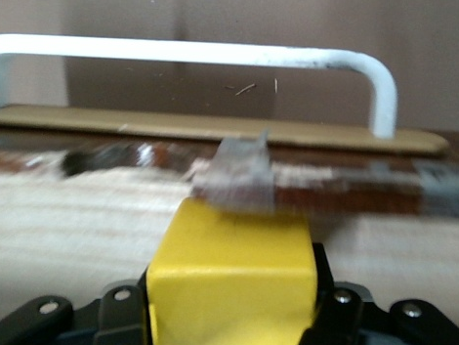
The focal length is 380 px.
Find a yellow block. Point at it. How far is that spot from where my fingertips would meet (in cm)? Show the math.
Where the fingertips would meet: pixel (245, 263), depth: about 16.4 cm
Yellow block: pixel (231, 280), depth: about 10.8 cm
Ahead = object depth - fingertip depth = 10.8 - 16.4 = -5.6 cm
Right of the fingertips: about 0.0 cm
Down from the fingertips: about -1.6 cm
Straight-line distance = sqrt(ahead^2 + right^2 + down^2) = sqrt((-5.6)^2 + 0.0^2 + (-1.6)^2) = 5.8 cm
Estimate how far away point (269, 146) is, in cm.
13.7
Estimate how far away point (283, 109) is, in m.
0.30
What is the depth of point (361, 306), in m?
0.11
